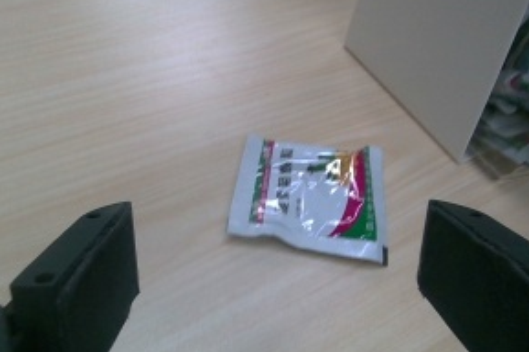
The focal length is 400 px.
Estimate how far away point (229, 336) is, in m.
0.172
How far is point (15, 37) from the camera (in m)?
0.270
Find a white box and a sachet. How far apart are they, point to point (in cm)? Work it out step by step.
White box: pixel (438, 54), depth ≈ 22.4 cm
Sachet: pixel (306, 195), depth ≈ 21.0 cm
Gap in the image plane ≈ 11.1 cm
Depth gap = 22.4 − 21.0 = 1.4 cm
Straight-line distance = √(gap in the image plane² + depth gap²) = √(11.1² + 1.4²) = 11.2 cm
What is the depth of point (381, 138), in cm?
24.6
